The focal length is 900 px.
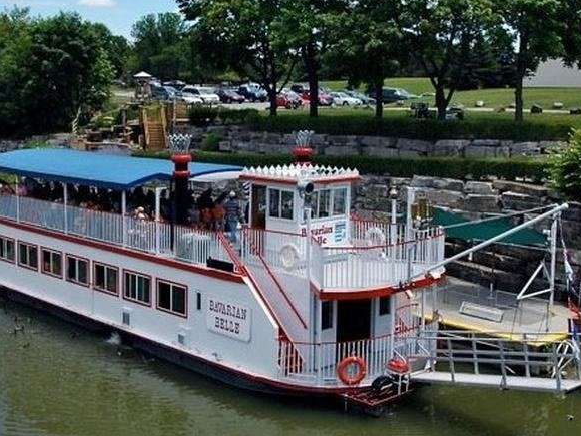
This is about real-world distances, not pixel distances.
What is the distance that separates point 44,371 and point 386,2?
62.1 feet

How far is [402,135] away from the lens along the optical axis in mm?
36550

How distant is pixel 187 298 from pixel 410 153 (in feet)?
56.6

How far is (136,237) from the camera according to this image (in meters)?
22.5

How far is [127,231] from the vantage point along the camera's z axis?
22727 mm

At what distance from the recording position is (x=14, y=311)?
26.6 meters

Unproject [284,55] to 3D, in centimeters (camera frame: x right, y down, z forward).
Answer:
(-25, -739, 4091)

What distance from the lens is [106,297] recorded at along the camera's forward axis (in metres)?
23.4

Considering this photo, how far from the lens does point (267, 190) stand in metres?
19.9

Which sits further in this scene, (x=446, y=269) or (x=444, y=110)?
(x=444, y=110)

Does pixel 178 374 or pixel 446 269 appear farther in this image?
pixel 446 269

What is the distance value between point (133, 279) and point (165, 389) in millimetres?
3440

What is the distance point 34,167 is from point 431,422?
1402 centimetres

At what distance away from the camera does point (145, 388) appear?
20345mm

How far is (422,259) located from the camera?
1936cm

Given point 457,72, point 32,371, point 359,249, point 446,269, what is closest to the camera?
point 359,249

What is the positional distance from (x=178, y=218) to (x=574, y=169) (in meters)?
11.4

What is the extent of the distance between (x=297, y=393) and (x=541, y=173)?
533 inches

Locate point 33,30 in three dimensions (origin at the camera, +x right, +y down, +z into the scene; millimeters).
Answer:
(-17362, -12658, 60525)

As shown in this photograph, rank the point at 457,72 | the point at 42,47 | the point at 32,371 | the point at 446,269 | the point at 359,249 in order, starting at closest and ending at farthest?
the point at 359,249
the point at 32,371
the point at 446,269
the point at 457,72
the point at 42,47

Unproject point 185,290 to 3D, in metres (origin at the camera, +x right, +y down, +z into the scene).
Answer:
(-2.44, 1.68, 20.87)

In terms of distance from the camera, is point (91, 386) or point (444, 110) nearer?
point (91, 386)

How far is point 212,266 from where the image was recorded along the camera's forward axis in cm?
2011
